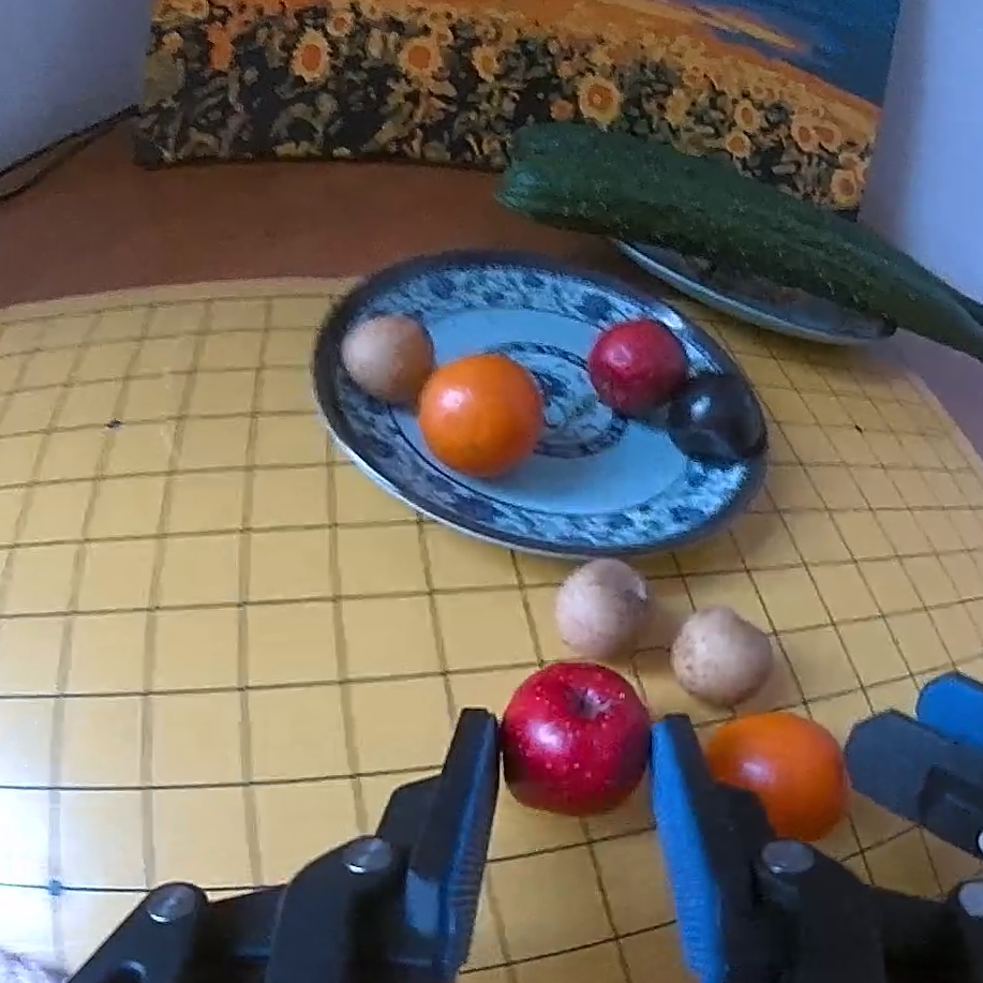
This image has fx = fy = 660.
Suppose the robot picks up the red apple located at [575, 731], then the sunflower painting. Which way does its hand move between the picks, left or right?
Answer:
Left
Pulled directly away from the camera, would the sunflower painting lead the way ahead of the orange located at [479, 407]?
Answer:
Yes
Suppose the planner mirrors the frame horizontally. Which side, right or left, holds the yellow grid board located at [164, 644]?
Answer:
Right
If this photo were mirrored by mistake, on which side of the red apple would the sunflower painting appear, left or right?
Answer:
Right
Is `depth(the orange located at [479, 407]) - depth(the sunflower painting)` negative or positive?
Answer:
Negative
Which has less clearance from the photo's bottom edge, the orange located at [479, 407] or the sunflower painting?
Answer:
The orange
